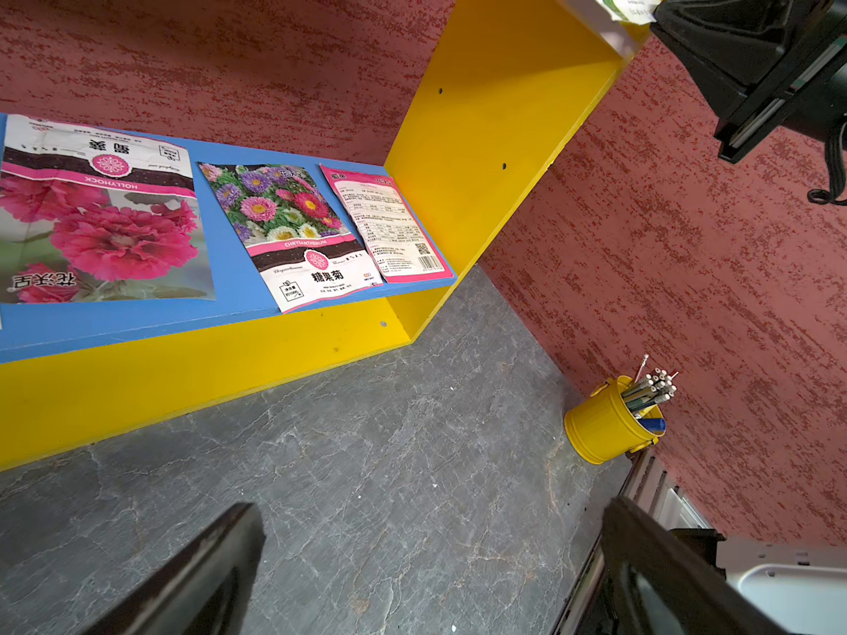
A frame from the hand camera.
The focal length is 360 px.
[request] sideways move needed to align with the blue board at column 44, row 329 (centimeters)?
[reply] left by 22.0 cm
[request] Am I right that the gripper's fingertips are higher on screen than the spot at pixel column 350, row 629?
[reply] yes
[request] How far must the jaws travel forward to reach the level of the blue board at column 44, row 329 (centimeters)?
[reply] 11.6 cm
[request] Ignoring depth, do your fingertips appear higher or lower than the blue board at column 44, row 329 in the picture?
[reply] lower
